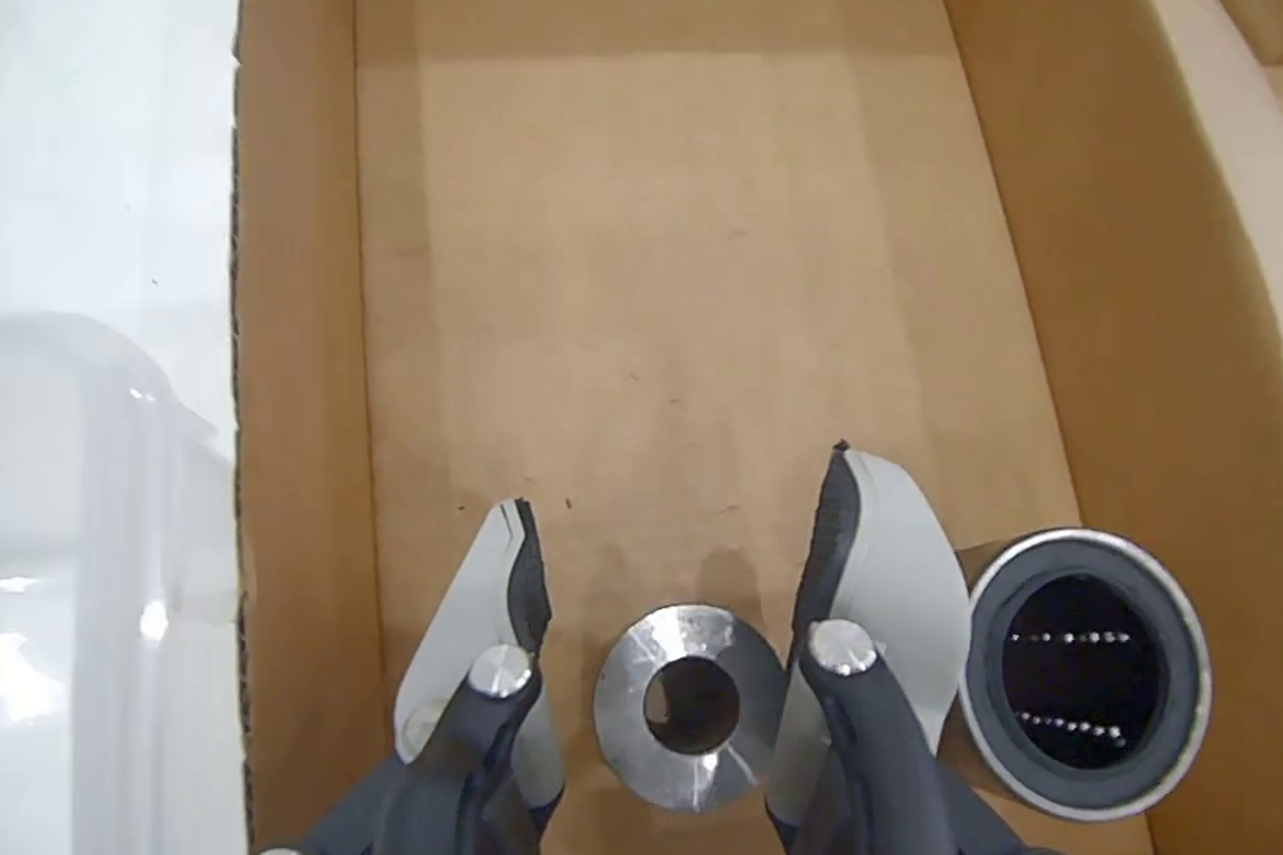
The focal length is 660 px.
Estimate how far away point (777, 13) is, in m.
0.22
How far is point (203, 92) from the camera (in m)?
0.19
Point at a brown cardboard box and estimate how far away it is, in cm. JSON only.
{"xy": [598, 236], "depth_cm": 19.4}
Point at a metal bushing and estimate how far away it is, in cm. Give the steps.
Position in the image: (1084, 688)
Endpoints: (1074, 820), (1101, 532)
Size in the image = √((1101 − 1074)² + (820 − 532)²) = 289 px
Physical size ≈ 5.2 cm
Distance = focal length × physical size / size in the image = 660 × 5.2 / 289 = 11.9 cm
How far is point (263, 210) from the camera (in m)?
0.12
